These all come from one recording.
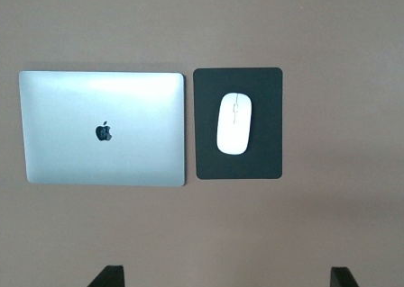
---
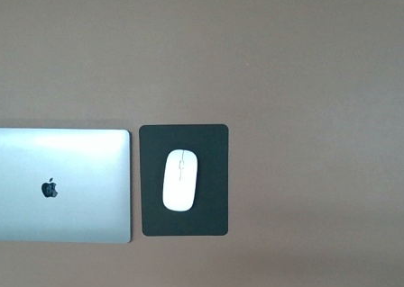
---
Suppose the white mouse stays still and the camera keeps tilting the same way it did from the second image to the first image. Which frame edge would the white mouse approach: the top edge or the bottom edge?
the top edge
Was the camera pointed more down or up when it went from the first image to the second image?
up
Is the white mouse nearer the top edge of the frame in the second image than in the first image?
no
